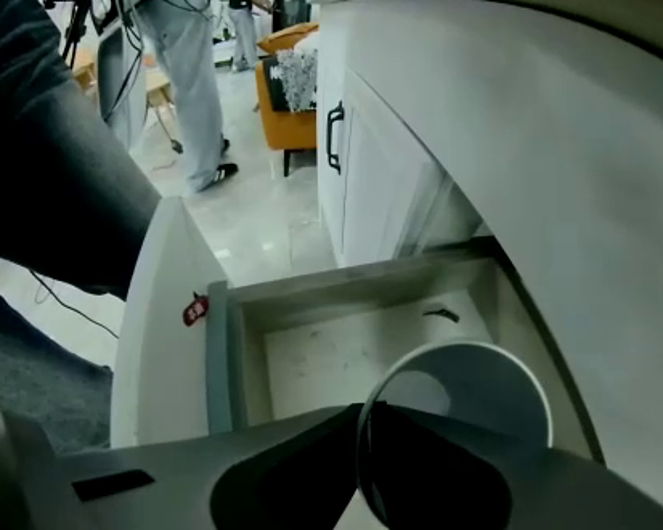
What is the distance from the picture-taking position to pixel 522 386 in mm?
84

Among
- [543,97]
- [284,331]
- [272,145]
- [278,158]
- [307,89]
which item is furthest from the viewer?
[278,158]

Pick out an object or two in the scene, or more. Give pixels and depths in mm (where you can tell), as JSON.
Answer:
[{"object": "person", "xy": [177, 10]}, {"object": "white paper cup", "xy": [475, 387], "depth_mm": 103}, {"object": "drawer", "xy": [337, 333], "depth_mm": 206}]

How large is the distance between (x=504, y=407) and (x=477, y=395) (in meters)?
0.02

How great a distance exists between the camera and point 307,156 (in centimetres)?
125.0

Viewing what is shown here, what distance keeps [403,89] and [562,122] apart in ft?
0.46

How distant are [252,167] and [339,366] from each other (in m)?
1.27

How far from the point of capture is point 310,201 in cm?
104.5

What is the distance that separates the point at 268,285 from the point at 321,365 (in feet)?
0.26

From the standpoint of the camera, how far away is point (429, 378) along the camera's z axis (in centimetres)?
11.6

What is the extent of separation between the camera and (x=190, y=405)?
0.308ft

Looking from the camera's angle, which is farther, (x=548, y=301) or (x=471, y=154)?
(x=471, y=154)

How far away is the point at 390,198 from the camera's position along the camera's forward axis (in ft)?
0.72

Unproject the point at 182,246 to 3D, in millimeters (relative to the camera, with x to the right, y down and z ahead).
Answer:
(-81, -11, 123)

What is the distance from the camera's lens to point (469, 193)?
11.0 cm

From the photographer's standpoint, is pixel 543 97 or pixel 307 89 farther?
pixel 307 89

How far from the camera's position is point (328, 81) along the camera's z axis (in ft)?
1.46

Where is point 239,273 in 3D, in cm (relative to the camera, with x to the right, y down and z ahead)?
(-33.3, 2.9, 86.2)
